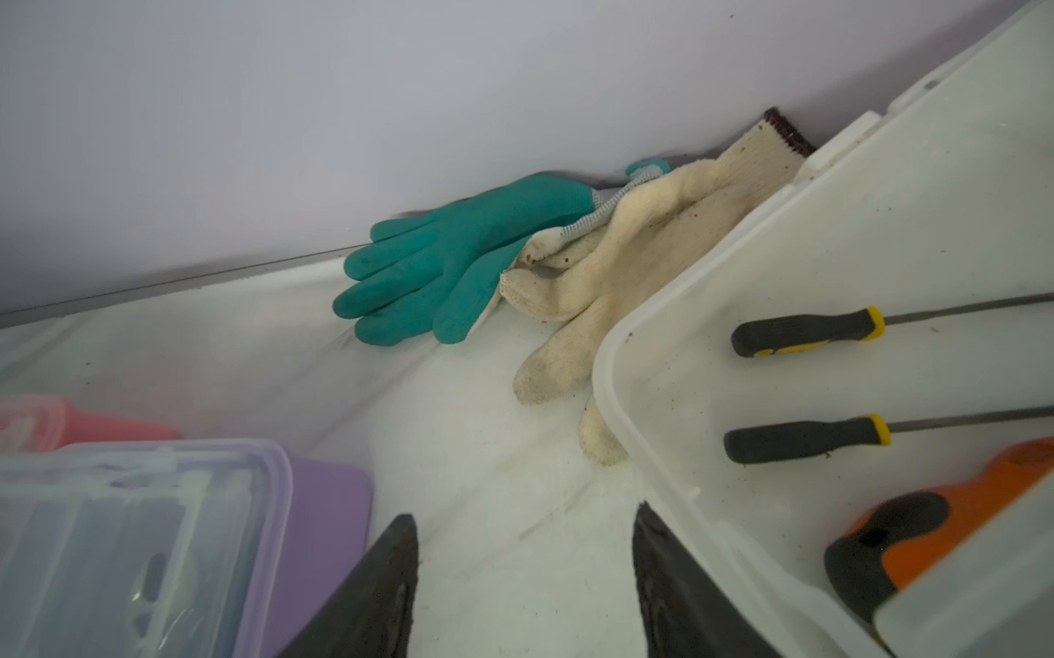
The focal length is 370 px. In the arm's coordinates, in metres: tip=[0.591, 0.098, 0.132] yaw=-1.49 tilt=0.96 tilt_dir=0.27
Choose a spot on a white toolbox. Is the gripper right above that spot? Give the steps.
White toolbox: at (855, 199)
Where the gripper would land: (578, 529)
Offset right in the image ≈ 0.171 m
Offset up in the image ≈ 0.160 m
Image right, in the arm's axes = (cos(yaw), sin(yaw)) = (cos(-1.49), sin(-1.49)) = (0.081, -0.997)
Image up, in the arm's axes = (-sin(yaw), cos(yaw)) = (0.997, 0.081)
Move = offset right × image right + offset up × image up = 0.171 × (0.081, -0.997) + 0.160 × (0.997, 0.081) = (0.173, -0.158) m
Target = tip + move = (0.591, 0.098) + (0.173, -0.158) = (0.764, -0.060) m
Length of the move = √(0.173² + (-0.158)²) = 0.234 m
Lined up (within 0.02 m)? 0.234 ≥ 0.02, so no
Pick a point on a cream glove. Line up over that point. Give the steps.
Cream glove: at (616, 273)
Where the gripper would land: (578, 529)
Offset right in the image ≈ 0.034 m
Offset up in the image ≈ 0.127 m
Image right, in the arm's axes = (cos(yaw), sin(yaw)) = (cos(-1.49), sin(-1.49)) = (0.081, -0.997)
Image up, in the arm's axes = (-sin(yaw), cos(yaw)) = (0.997, 0.081)
Move = offset right × image right + offset up × image up = 0.034 × (0.081, -0.997) + 0.127 × (0.997, 0.081) = (0.129, -0.024) m
Target = tip + move = (0.591, 0.098) + (0.129, -0.024) = (0.720, 0.074) m
Length of the move = √(0.129² + (-0.024)²) = 0.131 m
Lined up to begin with (within 0.02 m)? 0.131 ≥ 0.02, so no
